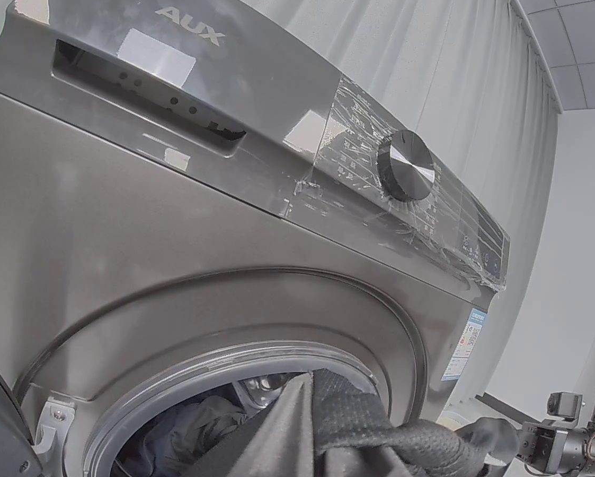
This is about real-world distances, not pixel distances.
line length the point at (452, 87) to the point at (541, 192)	1.505 m
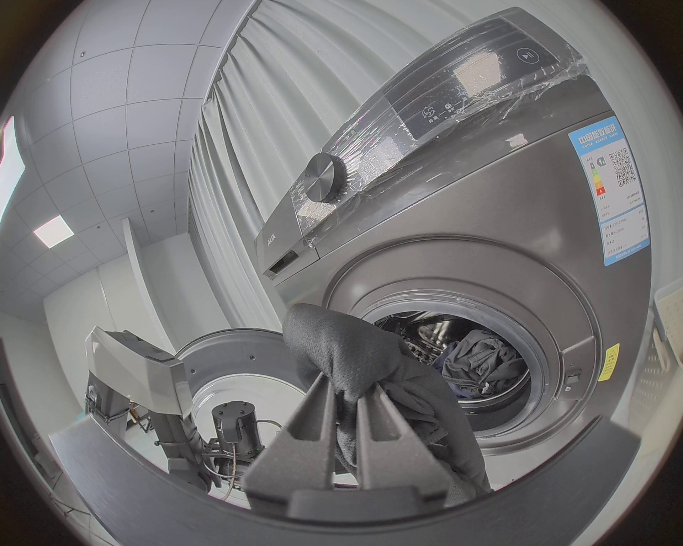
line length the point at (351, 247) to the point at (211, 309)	4.168 m
